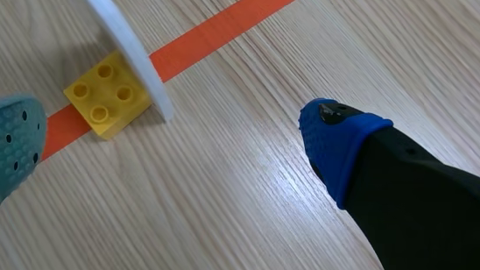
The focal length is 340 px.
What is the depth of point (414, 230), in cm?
7.3
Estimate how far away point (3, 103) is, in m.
0.09
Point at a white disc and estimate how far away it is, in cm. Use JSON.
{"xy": [109, 15], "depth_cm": 10.3}
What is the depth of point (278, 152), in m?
0.20
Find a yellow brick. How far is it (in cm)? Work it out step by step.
Position in the image: (107, 95)
Opposite edges: (89, 70), (130, 121)
Apparent size = sqrt((130 - 89)^2 + (121 - 70)^2) = 65 px
Physical size ≈ 3.5 cm
Distance = focal length * physical size / apparent size = 340 * 3.5 / 65 = 18.3 cm
